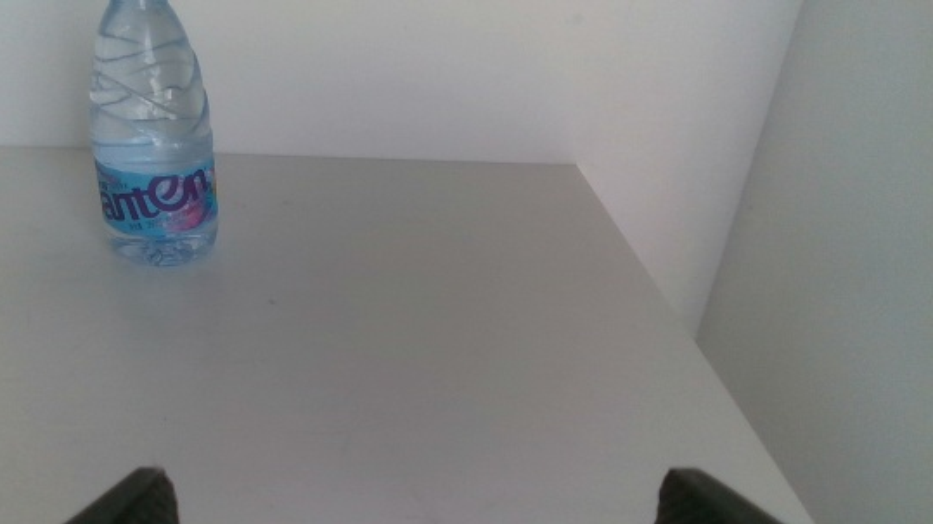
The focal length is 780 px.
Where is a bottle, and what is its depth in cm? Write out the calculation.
Position in the image: (149, 106)
Endpoints: (91, 139), (208, 124)
Span in pixels = √((208 − 91)² + (139 − 124)²) = 118 px
True span ≈ 6.5 cm
Depth = focal length × true span / span in pixels = 780 × 6.5 / 118 = 43.0 cm
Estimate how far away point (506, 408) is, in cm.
37.3
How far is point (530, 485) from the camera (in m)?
0.328
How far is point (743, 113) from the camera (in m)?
0.651
